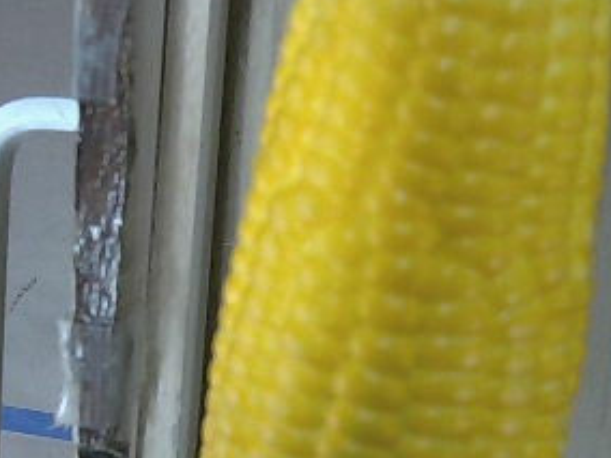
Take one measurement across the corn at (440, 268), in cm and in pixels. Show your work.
Actual size ≈ 4.3 cm
Opposite edges: (239, 239), (591, 290)
Size in pixels = √((591 − 239)² + (290 − 239)²) = 356 px
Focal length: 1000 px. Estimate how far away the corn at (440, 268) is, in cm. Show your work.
Depth = focal length × actual size / size in pixels = 1000 × 4.3 / 356 = 12.1 cm
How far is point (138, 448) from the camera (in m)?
0.177
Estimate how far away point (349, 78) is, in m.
0.115
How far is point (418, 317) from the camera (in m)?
0.115
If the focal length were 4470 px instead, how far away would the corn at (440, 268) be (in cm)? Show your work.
Depth = focal length × actual size / size in pixels = 4470 × 4.3 / 356 = 54.0 cm
